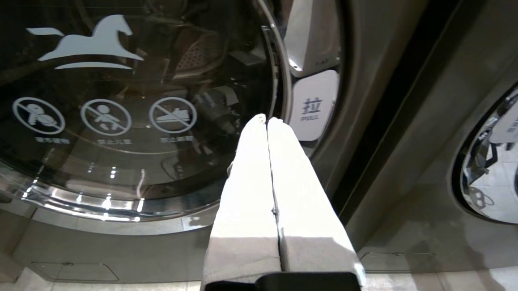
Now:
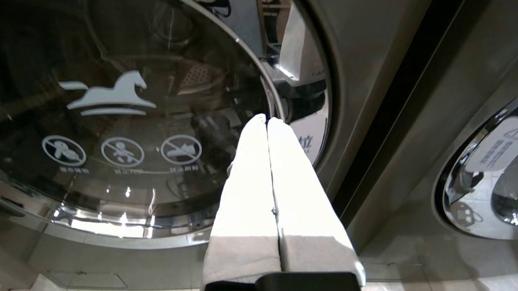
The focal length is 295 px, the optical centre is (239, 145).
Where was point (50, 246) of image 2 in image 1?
[33, 232]
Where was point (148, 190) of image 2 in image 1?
[137, 170]
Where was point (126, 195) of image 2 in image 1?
[111, 175]
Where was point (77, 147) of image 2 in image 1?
[53, 112]
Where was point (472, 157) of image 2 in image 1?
[495, 129]
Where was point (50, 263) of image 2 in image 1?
[34, 253]
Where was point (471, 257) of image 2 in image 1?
[484, 246]
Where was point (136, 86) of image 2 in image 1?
[120, 32]
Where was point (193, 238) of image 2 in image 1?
[189, 223]
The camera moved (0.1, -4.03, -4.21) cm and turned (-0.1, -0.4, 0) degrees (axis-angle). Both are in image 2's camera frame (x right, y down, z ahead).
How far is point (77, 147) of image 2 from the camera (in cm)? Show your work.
Match in image 1: (53, 112)
Lens distortion: small
Without the rotation = (53, 112) rotated by (0.1, 0.4, 0) degrees = (56, 112)
Disparity in y = 112 - 147 = -35 px
Pixels from centre = 112 - 145 = -33 px
Depth = (focal length * move down - pixels from centre * move ahead) / disparity = (295 * (-4.03) - (-33) * (-4.21)) / (-35) = (-1188.85 - 138.93) / (-35) = -1327.78 / (-35) = 37.9 cm
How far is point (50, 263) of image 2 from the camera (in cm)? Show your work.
Match in image 1: (34, 253)
Lens distortion: small
Without the rotation = (34, 253) rotated by (0.1, 0.4, 0) degrees = (37, 252)
Disparity in x = 37 - 50 = -13 px
Pixels from centre = 37 - 239 = -202 px
Depth = (focal length * move right - pixels from centre * move ahead) / disparity = (295 * 0.1 - (-202) * (-4.21)) / (-13) = (29.5 - 850.42) / (-13) = -820.92 / (-13) = 63.1 cm
